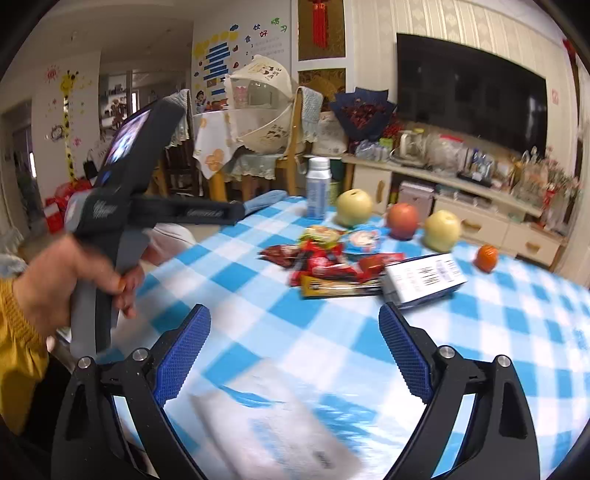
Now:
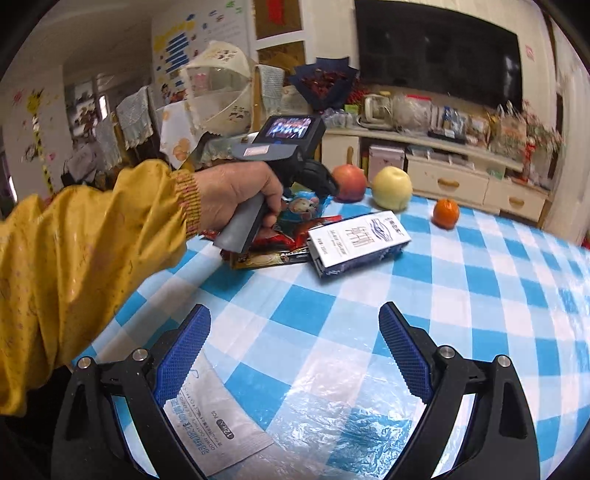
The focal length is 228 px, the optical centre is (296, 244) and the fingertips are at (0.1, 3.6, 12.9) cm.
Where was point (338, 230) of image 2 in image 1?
[412, 269]
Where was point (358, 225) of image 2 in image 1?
[426, 265]
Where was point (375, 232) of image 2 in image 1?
[440, 273]
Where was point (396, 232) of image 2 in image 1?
[455, 274]
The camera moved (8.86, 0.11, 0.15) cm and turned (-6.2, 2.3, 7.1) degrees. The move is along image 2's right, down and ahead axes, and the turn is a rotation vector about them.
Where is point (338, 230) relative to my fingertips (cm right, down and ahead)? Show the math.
Same point in image 1: (412, 269)
Lens distortion: too large to triangulate
Depth ≈ 27.3 cm
Right of the camera = (x - centre x) × depth / focal length = (338 - 296) × 27.3 / 228 = 5.0 cm
Down from the camera = (y - centre y) × depth / focal length = (230 - 244) × 27.3 / 228 = -1.7 cm
From the fingertips = (right, down, depth) - fingertips = (5.0, -1.7, 27.3) - (0.1, 3.6, 12.9) = (4.9, -5.3, 14.4) cm
Between the fingers? no
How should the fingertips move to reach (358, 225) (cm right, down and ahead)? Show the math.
Same point in image 1: (426, 265)
Lens distortion: too large to triangulate
Depth ≈ 28.0 cm
Right of the camera ≈ 7.8 cm
Down from the camera ≈ -2.5 cm
From the fingertips = (right, down, depth) - fingertips = (7.8, -2.5, 28.0) - (0.1, 3.6, 12.9) = (7.7, -6.1, 15.1) cm
Between the fingers? no
